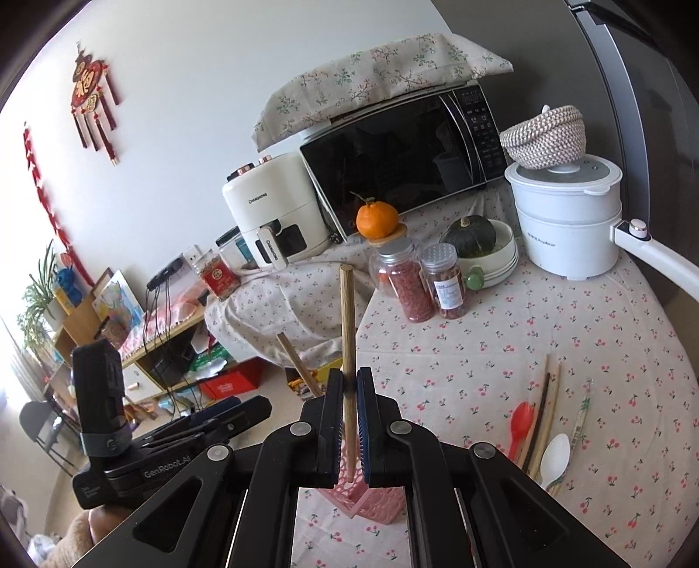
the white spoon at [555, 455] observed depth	19.6 cm
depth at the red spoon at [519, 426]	24.6 cm
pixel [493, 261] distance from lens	40.7 cm
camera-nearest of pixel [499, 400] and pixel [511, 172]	pixel [499, 400]
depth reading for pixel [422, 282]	43.4 cm
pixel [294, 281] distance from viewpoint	68.9 cm
